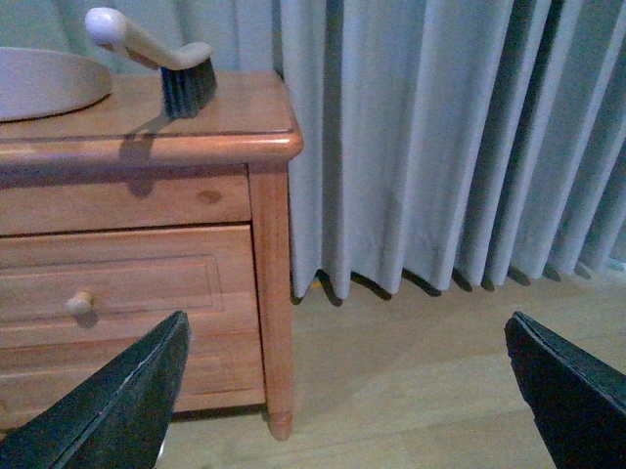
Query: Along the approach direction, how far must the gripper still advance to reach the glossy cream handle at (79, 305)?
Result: About 8 inches.
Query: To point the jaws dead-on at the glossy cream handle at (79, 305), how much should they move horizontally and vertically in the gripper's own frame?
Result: 9 inches to the left, 7 inches down.
